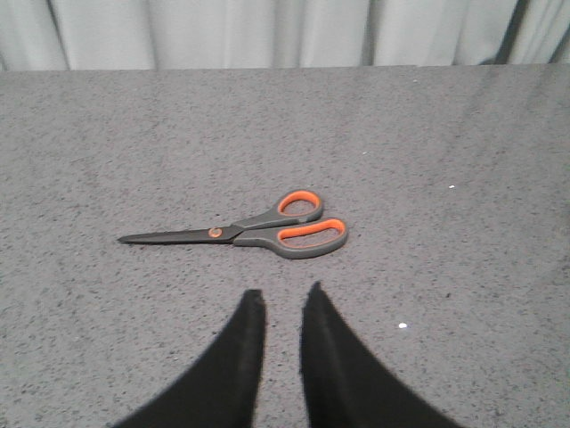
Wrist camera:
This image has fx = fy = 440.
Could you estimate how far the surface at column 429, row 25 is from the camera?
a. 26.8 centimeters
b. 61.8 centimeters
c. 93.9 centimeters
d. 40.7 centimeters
b
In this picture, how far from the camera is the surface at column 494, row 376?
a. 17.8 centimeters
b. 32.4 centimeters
b
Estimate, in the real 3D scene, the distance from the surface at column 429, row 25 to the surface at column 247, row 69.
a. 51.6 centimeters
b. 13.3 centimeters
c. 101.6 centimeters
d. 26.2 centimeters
d
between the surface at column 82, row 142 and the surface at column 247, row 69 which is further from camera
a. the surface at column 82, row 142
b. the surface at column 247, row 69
b
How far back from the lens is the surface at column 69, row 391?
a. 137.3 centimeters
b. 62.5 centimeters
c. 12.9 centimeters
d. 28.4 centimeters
d
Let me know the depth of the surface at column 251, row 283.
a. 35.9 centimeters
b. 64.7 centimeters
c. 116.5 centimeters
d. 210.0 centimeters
a
